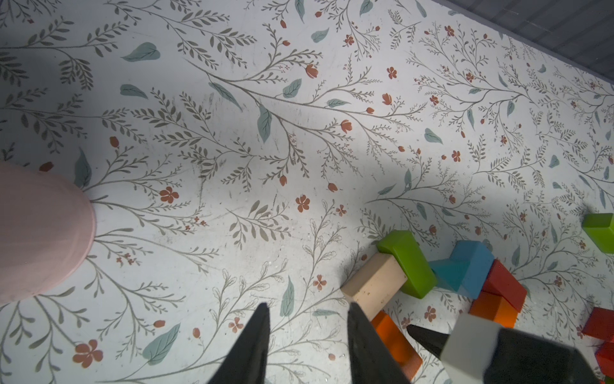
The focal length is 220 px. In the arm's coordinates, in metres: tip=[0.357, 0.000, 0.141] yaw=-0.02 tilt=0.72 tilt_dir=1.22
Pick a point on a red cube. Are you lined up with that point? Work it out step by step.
Red cube: at (502, 284)
Where the gripper would land if lowered vertically: (272, 273)
Gap right in the image ≈ 0.268 m
Gap up in the image ≈ -0.020 m
Image right, in the arm's axes = (cos(yaw), sin(yaw)) = (cos(-0.02), sin(-0.02)) = (1.000, -0.020)
Image up, in the arm's axes = (-sin(yaw), cos(yaw)) = (0.020, 1.000)
Move = gap right × image right + gap up × image up = 0.268 × (1.000, -0.020) + (-0.020) × (0.020, 1.000) = (0.268, -0.025) m
Target = tip + move = (0.357, 0.000) + (0.268, -0.025) = (0.625, -0.025) m
Length of the move = √(0.268² + (-0.025)²) = 0.269 m
Lined up (within 0.02 m)? 0.269 ≥ 0.02, so no
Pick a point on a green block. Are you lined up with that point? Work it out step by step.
Green block: at (399, 244)
Where the gripper would land if lowered vertically: (272, 273)
Gap right in the image ≈ 0.127 m
Gap up in the image ≈ 0.025 m
Image right, in the arm's axes = (cos(yaw), sin(yaw)) = (cos(-0.02), sin(-0.02)) = (1.000, -0.020)
Image up, in the arm's axes = (-sin(yaw), cos(yaw)) = (0.020, 1.000)
Move = gap right × image right + gap up × image up = 0.127 × (1.000, -0.020) + 0.025 × (0.020, 1.000) = (0.128, 0.022) m
Target = tip + move = (0.357, 0.000) + (0.128, 0.022) = (0.485, 0.022) m
Length of the move = √(0.128² + 0.022²) = 0.130 m
Lined up (within 0.02 m)? 0.130 ≥ 0.02, so no
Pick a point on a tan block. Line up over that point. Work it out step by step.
Tan block: at (372, 287)
Where the gripper would land if lowered vertically: (272, 273)
Gap right in the image ≈ 0.092 m
Gap up in the image ≈ -0.012 m
Image right, in the arm's axes = (cos(yaw), sin(yaw)) = (cos(-0.02), sin(-0.02)) = (1.000, -0.020)
Image up, in the arm's axes = (-sin(yaw), cos(yaw)) = (0.020, 1.000)
Move = gap right × image right + gap up × image up = 0.092 × (1.000, -0.020) + (-0.012) × (0.020, 1.000) = (0.092, -0.014) m
Target = tip + move = (0.357, 0.000) + (0.092, -0.014) = (0.449, -0.014) m
Length of the move = √(0.092² + (-0.014)²) = 0.093 m
Lined up before moving (within 0.02 m)? 0.093 ≥ 0.02, so no
